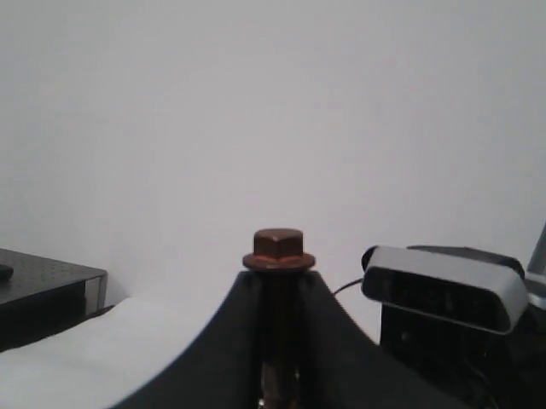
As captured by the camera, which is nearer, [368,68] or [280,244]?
[280,244]

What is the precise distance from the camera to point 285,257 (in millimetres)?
110

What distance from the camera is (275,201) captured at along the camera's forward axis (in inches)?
29.89

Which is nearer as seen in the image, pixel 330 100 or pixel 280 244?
pixel 280 244

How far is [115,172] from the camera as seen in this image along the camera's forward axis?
83.9 cm

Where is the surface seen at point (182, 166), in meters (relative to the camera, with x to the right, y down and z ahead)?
(-0.174, -0.038, 0.803)

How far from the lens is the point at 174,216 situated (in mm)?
809

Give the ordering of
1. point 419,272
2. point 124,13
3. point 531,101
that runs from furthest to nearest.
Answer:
point 124,13 → point 531,101 → point 419,272

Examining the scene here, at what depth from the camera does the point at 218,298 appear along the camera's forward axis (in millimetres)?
785

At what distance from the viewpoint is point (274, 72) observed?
75.6cm

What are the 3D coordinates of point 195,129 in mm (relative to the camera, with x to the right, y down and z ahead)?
(-146, -107, 794)

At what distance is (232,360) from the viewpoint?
74mm

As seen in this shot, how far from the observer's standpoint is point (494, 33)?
668 millimetres

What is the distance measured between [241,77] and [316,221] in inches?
11.58

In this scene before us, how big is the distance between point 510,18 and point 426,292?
634mm

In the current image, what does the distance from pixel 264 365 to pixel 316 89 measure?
0.670 metres

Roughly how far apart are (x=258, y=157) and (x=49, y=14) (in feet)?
1.716

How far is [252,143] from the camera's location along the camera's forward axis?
76.8cm

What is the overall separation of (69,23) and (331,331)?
0.939 metres

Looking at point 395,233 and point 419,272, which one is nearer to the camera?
point 419,272

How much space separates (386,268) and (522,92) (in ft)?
1.935

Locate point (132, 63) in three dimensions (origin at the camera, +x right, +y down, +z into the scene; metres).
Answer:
(-0.272, -0.238, 0.820)

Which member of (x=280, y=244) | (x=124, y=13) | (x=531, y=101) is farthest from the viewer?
(x=124, y=13)
